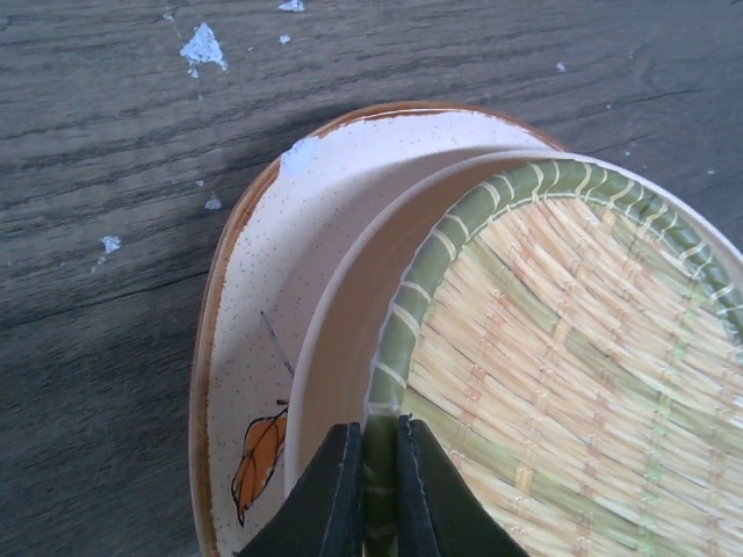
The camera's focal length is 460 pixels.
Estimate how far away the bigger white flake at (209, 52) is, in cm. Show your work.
True size ≈ 1.5 cm
Opposite edges: (192, 38), (226, 66)
Apparent size = √((226 - 192)² + (66 - 38)²) = 44 px
Depth = focal length × true size / apparent size = 460 × 1.5 / 44 = 15.7 cm
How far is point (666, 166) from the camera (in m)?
0.25
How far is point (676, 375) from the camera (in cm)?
17.9
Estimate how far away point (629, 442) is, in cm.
16.7
